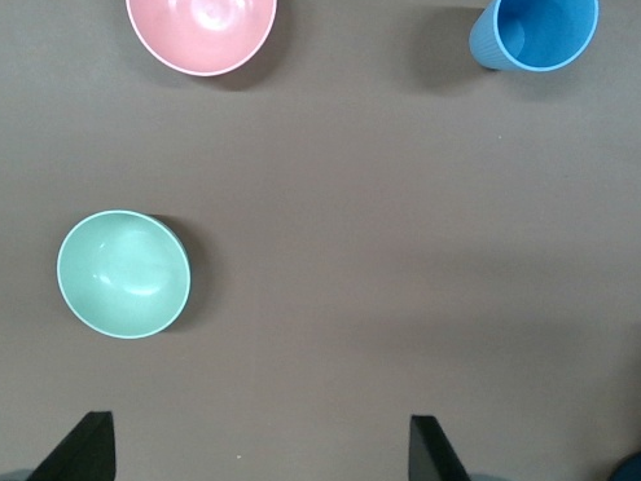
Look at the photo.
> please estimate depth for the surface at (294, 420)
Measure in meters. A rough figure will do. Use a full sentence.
Measured from the camera, the surface at (294, 420) is 0.59 m away.
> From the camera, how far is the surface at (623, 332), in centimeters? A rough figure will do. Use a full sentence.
The surface at (623, 332) is at a depth of 58 cm.
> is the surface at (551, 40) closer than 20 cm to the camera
no
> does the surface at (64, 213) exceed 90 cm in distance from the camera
no
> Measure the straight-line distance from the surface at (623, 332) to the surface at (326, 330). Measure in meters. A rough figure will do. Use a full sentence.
Measured point to point, the surface at (623, 332) and the surface at (326, 330) are 0.34 m apart.
